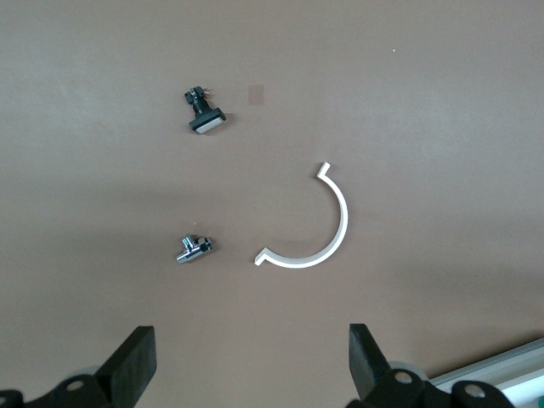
The white curved bracket at (342, 223) has a depth from the camera of 20.3 in.
In camera coordinates, the small metal fitting at (194, 249) has a depth of 20.5 in.
Given point (507, 77) and point (53, 382), the farther one from the lens is point (53, 382).
In camera coordinates, point (298, 321) has a depth of 22.0 in.
A straight line from point (519, 300) to the small metal fitting at (194, 249) would be 21.5 in long.
The photo places point (341, 254) at a depth of 21.2 in.
